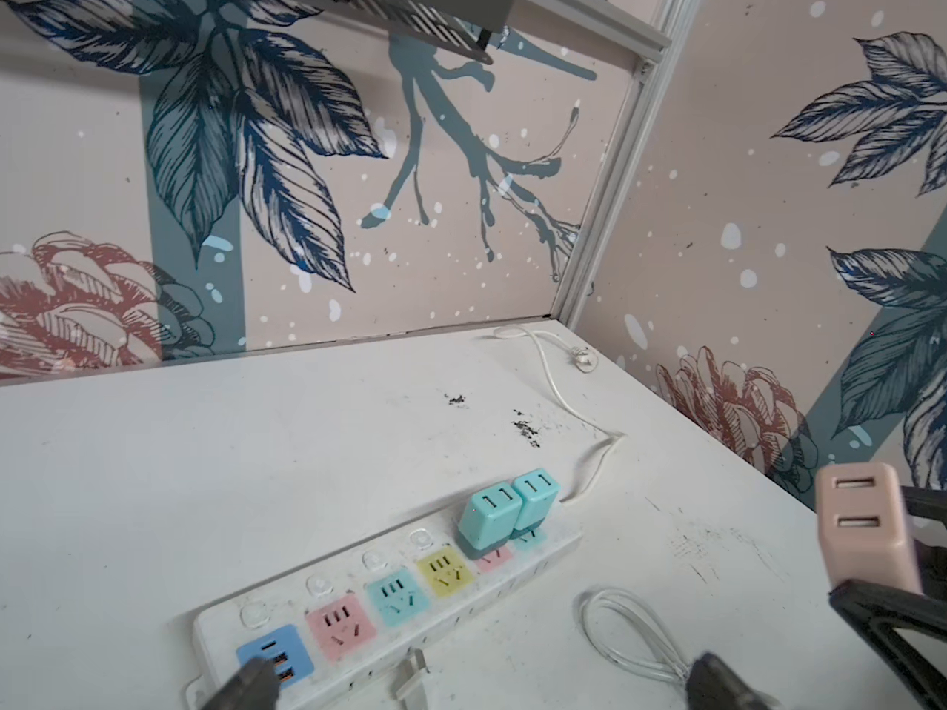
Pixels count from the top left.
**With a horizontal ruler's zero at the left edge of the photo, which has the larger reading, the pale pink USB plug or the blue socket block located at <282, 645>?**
the pale pink USB plug

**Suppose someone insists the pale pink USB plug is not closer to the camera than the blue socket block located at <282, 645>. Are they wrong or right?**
wrong

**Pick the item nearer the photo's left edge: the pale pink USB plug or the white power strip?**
the white power strip

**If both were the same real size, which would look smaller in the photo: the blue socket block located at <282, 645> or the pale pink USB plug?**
the blue socket block

